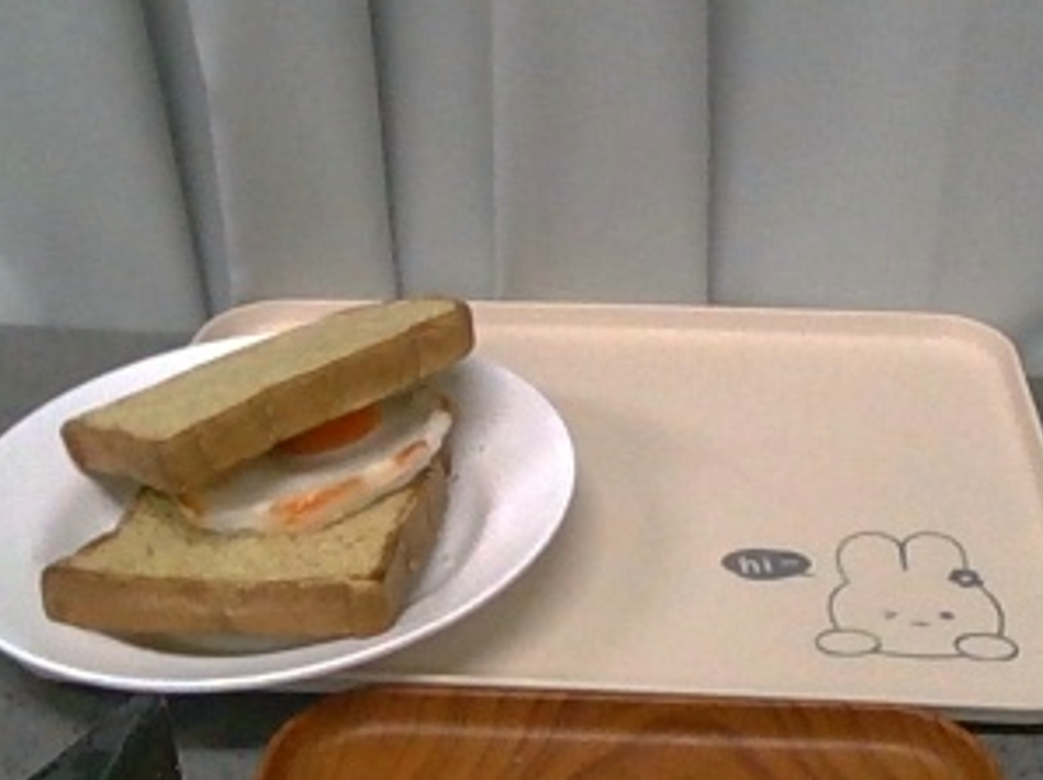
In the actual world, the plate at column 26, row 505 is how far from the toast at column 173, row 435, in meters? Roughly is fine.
They're about 0.09m apart.
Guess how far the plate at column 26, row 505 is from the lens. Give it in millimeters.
Its depth is about 524mm.
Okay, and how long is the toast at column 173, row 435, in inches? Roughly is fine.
around 6in
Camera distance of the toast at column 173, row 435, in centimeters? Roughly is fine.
Depth: 47cm.
